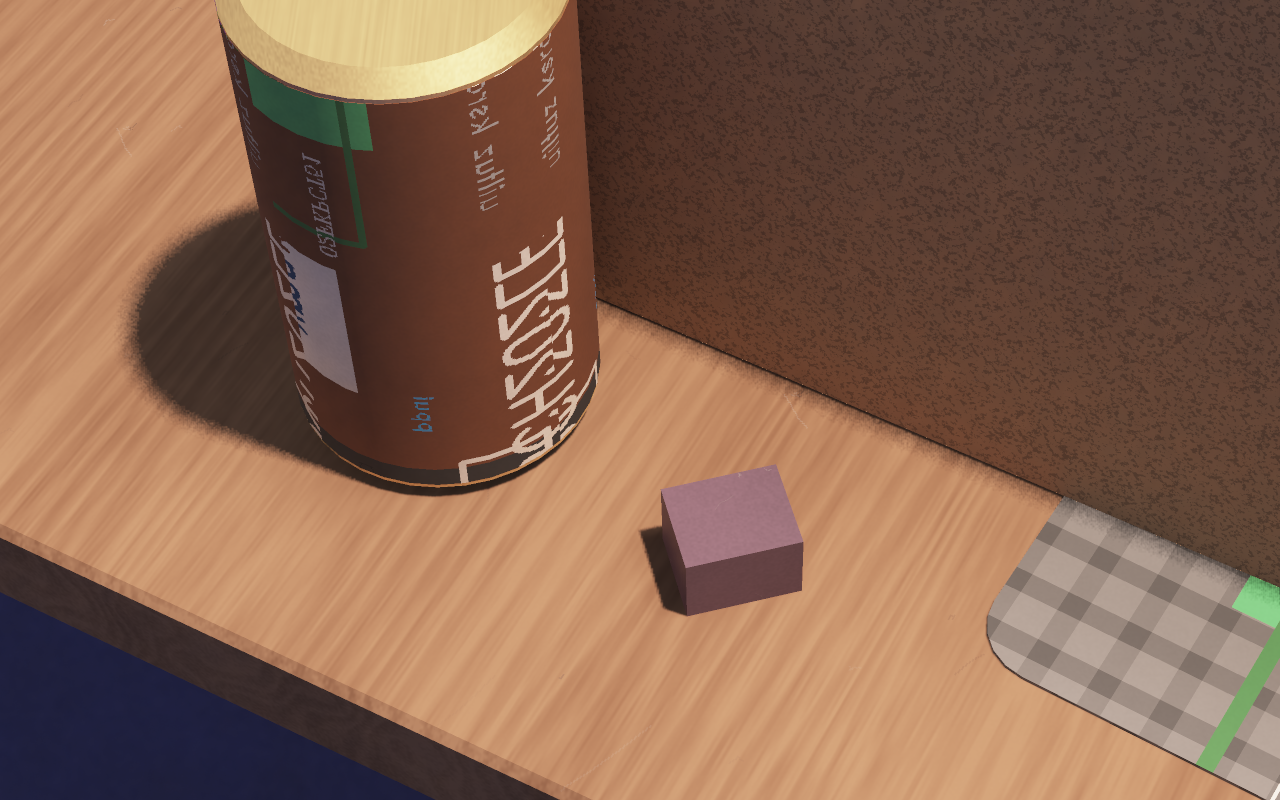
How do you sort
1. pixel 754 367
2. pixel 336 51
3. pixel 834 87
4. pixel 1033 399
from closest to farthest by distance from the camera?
pixel 336 51 → pixel 834 87 → pixel 1033 399 → pixel 754 367

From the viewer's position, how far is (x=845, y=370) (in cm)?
55.1

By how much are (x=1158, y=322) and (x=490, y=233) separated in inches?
4.98

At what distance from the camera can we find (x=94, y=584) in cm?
54.0

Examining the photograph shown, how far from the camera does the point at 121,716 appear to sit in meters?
1.280

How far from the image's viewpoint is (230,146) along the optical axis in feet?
2.012

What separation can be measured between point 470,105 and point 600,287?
120 millimetres

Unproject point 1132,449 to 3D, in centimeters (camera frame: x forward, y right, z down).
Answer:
(51.9, 9.8, 1.0)

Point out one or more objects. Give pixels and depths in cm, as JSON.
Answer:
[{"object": "block", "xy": [732, 540], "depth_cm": 51.7}]

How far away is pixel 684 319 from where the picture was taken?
56.8 centimetres

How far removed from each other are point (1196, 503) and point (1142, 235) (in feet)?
0.237

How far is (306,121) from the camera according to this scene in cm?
46.4

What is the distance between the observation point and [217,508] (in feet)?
1.796

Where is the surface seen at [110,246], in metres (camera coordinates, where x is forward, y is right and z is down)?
(0.595, -0.121, -0.035)

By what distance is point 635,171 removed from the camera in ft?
1.769

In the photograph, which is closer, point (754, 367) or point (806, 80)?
point (806, 80)

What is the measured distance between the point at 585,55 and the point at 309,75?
0.080 m

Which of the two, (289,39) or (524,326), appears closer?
(289,39)
